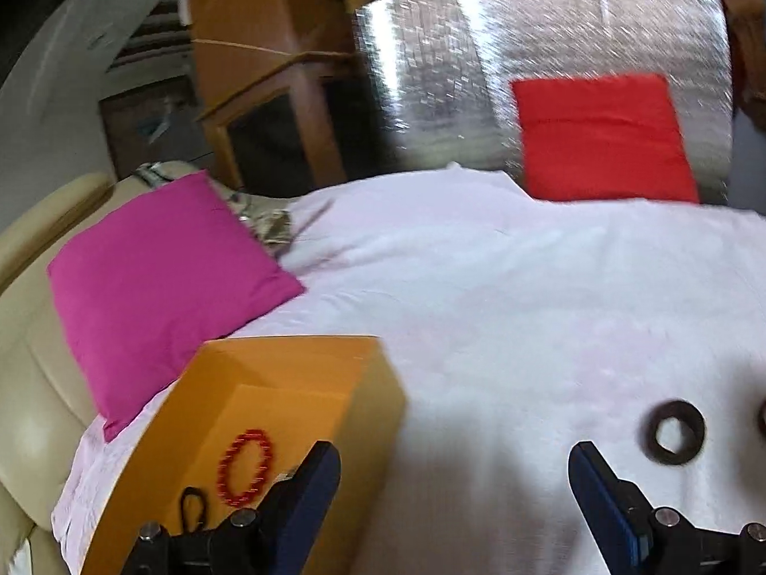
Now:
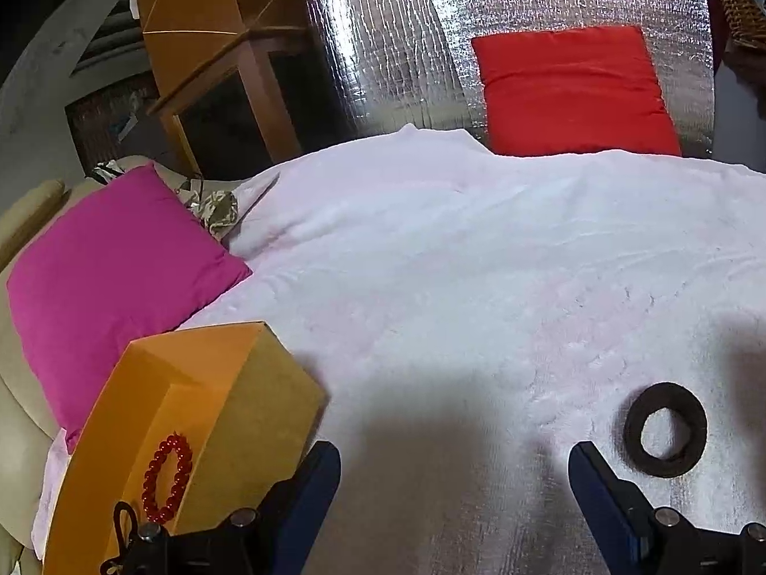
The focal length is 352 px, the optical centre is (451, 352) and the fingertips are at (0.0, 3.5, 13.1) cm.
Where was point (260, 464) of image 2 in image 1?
[360, 457]
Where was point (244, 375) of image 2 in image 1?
[361, 380]
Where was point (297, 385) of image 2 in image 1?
[393, 392]
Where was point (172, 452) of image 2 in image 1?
[251, 443]
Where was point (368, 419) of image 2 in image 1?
[443, 421]
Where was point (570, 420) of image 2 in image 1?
[604, 425]
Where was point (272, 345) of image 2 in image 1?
[383, 356]
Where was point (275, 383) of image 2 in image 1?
[380, 389]
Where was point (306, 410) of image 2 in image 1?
[395, 413]
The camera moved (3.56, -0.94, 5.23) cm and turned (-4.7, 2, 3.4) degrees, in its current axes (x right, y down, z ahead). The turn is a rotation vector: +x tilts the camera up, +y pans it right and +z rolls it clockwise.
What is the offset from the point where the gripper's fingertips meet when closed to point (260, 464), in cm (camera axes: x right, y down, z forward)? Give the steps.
In image 1: (360, 457)
Lens distortion: too large to triangulate
Depth by eye ≈ 14.4 cm
Right of the camera ≈ -9.1 cm
Down from the camera ≈ 5.3 cm
From the fingertips = (right, down, depth) − fingertips = (-9.1, 5.3, 14.4) − (0.0, 3.5, 13.1) = (-9.1, 1.8, 1.3) cm
If I closed now, would that point be between the fingertips? no
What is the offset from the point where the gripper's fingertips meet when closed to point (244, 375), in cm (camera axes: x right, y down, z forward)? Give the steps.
In image 1: (361, 380)
Lens distortion: too large to triangulate
Depth by eye ≈ 13.9 cm
Right of the camera ≈ -9.4 cm
Down from the camera ≈ 1.0 cm
From the fingertips = (right, down, depth) − fingertips = (-9.4, 1.0, 13.9) − (0.0, 3.5, 13.1) = (-9.4, -2.5, 0.8) cm
If I closed now, would that point be between the fingertips? no
